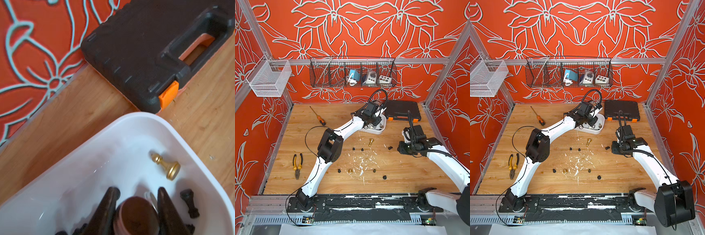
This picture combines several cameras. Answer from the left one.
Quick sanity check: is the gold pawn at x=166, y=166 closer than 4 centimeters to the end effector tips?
no
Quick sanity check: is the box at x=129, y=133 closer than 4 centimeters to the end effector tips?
no
